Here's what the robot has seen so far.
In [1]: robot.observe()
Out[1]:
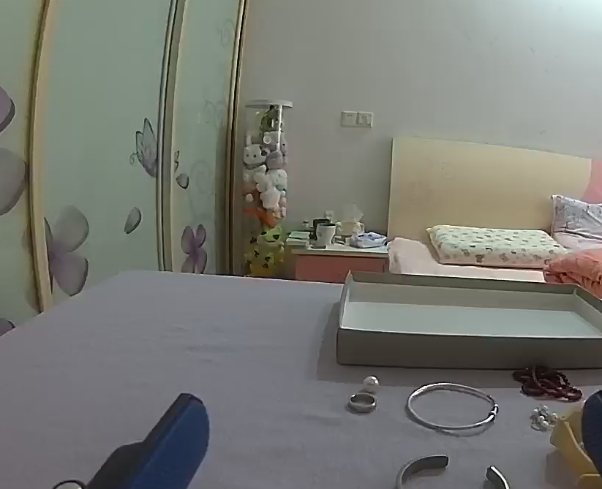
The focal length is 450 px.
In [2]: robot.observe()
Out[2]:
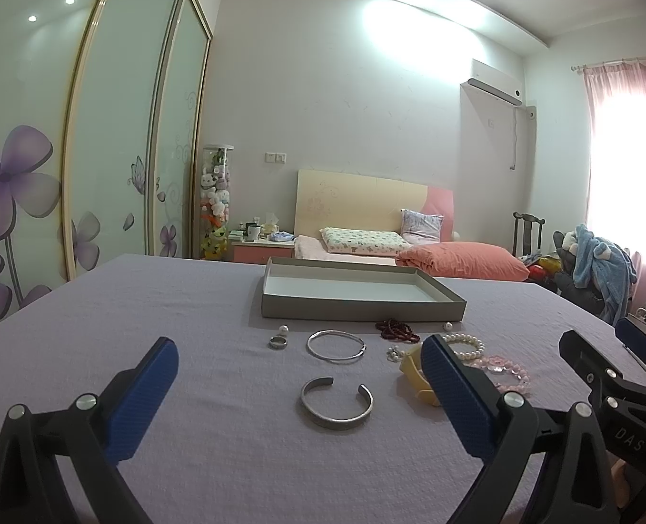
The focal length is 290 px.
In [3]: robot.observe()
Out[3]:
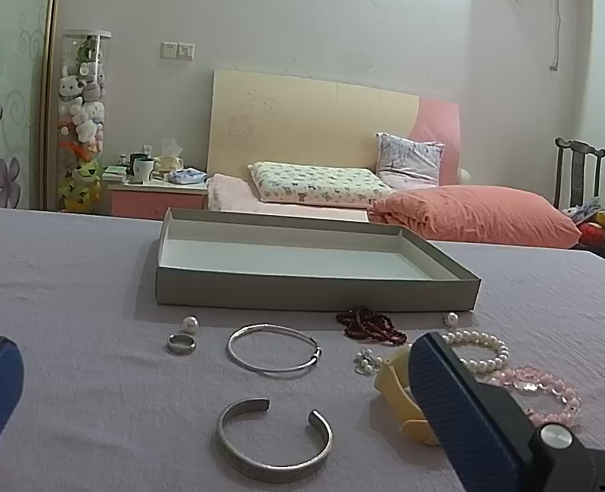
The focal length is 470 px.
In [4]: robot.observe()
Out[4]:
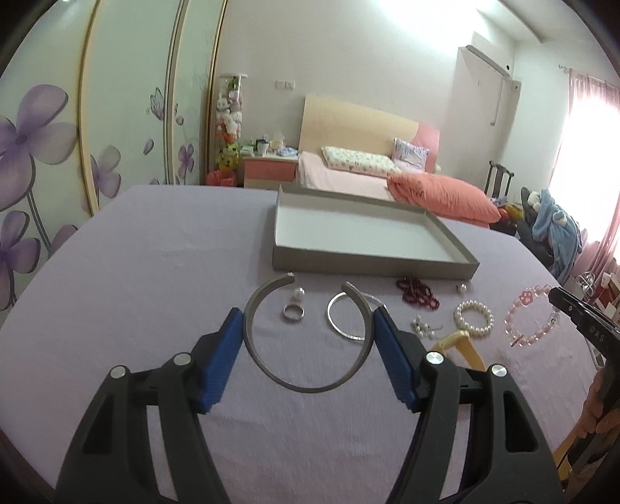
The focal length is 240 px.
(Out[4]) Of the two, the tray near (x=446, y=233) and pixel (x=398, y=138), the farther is pixel (x=398, y=138).
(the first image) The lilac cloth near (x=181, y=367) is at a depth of 0.39m.
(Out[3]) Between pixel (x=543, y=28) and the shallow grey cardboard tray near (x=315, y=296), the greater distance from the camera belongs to pixel (x=543, y=28).
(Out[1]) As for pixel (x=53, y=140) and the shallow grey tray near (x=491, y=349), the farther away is pixel (x=53, y=140).
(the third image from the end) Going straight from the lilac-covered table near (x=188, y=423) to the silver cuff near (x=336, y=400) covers 0.13m.
